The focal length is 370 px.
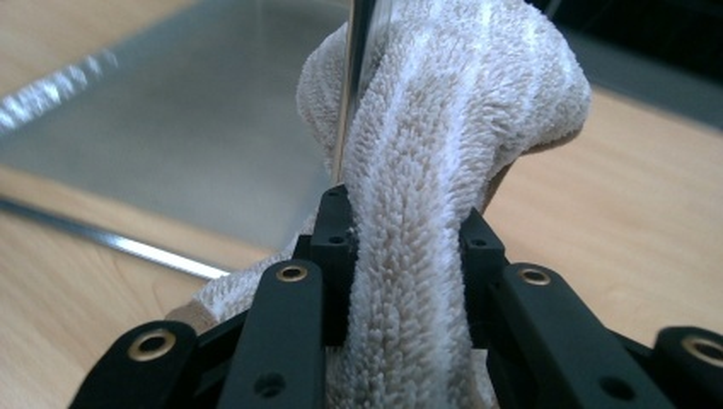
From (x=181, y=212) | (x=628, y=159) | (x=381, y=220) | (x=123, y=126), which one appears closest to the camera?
(x=381, y=220)

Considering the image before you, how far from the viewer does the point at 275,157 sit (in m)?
0.273

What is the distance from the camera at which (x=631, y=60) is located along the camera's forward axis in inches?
53.03

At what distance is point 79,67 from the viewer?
0.316 metres

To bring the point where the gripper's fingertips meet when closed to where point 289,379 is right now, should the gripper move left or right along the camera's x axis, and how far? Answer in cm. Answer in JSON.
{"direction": "left", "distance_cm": 1.9}

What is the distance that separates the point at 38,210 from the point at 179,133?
0.099 meters

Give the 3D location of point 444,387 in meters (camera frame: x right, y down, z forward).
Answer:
(0.016, 0.035, 0.070)

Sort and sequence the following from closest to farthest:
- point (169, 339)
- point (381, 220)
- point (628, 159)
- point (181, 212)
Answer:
point (169, 339)
point (381, 220)
point (181, 212)
point (628, 159)

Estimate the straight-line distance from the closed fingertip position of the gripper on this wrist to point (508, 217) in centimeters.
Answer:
18.3

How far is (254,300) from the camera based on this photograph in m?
0.066

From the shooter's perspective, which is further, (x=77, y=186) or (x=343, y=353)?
(x=77, y=186)

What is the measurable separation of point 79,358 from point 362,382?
157mm

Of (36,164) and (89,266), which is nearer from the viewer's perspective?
(89,266)

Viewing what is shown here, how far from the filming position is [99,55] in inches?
13.10

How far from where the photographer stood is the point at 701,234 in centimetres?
28.6

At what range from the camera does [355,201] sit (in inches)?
3.47

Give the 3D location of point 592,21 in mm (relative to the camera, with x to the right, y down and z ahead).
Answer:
(914, -723, 1450)

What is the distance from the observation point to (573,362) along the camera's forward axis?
53 mm

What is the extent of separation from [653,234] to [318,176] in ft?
0.841

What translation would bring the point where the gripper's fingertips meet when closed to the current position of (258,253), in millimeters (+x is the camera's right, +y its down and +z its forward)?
(-68, 22, 102)

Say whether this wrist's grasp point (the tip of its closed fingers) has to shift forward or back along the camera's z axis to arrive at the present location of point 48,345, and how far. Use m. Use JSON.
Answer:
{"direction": "forward", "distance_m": 0.052}

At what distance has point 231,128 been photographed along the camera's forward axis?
288mm

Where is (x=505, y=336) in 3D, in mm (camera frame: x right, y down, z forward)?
(28, 26, 72)

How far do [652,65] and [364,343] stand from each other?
5.662 ft

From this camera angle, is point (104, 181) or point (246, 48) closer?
point (104, 181)

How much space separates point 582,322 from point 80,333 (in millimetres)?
202

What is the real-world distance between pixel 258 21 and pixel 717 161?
512mm
